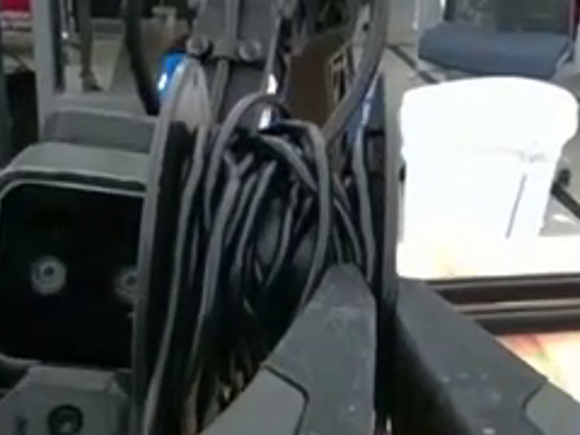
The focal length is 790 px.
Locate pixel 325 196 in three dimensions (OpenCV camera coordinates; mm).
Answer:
(5, -3, 117)

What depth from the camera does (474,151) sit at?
1772 mm

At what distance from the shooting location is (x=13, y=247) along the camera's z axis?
16.2cm

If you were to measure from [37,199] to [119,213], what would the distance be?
0.66 inches

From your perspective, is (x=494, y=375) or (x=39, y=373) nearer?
(x=494, y=375)

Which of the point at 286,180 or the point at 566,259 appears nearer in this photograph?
the point at 286,180

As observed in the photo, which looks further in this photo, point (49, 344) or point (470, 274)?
point (470, 274)

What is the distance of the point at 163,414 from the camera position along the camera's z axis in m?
0.118

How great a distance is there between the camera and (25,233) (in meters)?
0.162

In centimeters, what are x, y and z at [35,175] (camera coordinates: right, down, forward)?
(-5.2, -0.9, 16.0)

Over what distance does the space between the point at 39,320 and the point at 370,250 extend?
0.286ft

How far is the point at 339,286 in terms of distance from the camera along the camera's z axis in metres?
0.099

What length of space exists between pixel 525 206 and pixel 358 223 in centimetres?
188.5

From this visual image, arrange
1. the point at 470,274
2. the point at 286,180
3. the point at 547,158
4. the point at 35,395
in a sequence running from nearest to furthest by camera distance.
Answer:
the point at 286,180 < the point at 35,395 < the point at 470,274 < the point at 547,158

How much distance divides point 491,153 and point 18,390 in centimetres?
170.1

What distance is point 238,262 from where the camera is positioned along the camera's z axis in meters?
0.120

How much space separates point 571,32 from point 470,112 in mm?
1322

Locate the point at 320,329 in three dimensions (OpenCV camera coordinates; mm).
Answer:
(3, 12, 85)

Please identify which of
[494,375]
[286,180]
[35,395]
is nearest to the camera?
[494,375]

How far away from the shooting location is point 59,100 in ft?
8.332

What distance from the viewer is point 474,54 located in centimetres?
266.1

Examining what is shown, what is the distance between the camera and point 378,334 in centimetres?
8.7

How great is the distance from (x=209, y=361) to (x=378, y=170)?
38 millimetres
